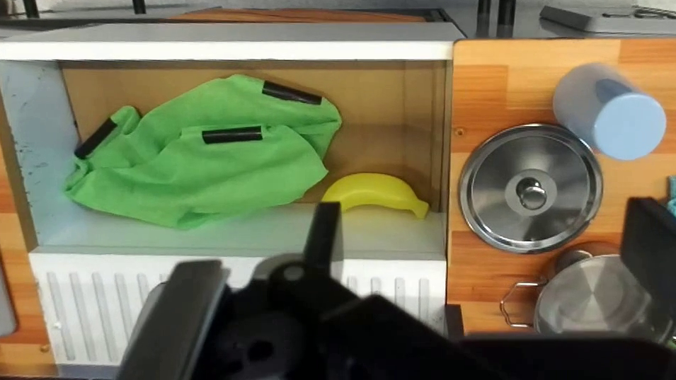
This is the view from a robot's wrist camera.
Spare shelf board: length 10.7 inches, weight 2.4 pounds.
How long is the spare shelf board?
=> The spare shelf board is 10.7 inches long.
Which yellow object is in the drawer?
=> The banana
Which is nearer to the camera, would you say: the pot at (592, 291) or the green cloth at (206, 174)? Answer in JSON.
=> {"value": "pot"}
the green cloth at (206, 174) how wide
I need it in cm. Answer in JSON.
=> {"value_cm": 11.3}
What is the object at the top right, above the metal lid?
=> A light blue cup
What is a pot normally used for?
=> It is used for cooking food on a stove.
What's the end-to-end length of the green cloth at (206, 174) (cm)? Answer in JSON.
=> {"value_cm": 25.4}
